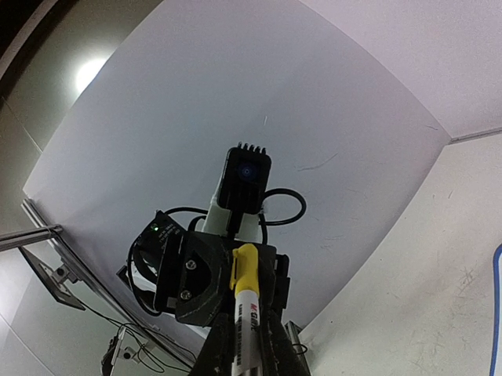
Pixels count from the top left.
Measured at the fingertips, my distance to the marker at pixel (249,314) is 0.8 cm.
